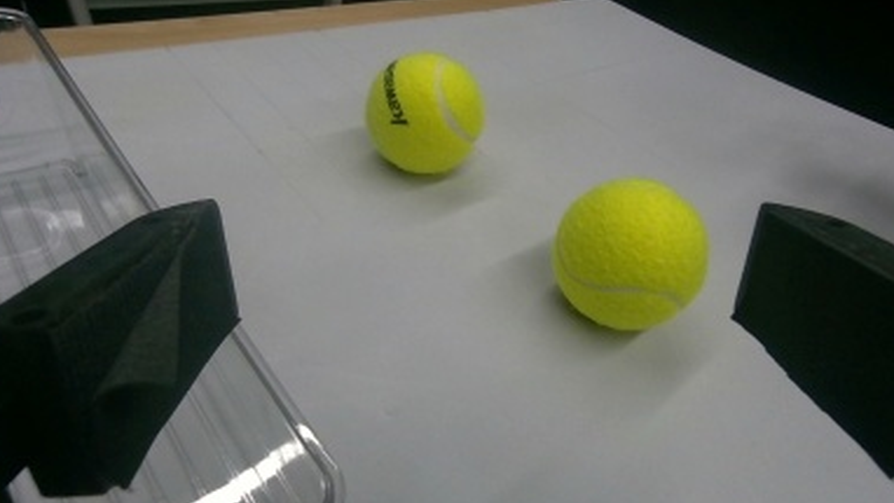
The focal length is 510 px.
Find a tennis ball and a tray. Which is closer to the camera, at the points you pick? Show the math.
Tennis ball: at (630, 242), depth ~ 20.2 cm
Tray: at (239, 471), depth ~ 16.5 cm
Comparison: 16.5 < 20.2
Closer to the camera: tray
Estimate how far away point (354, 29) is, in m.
0.453
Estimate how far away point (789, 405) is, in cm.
22.5
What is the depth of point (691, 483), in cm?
19.0
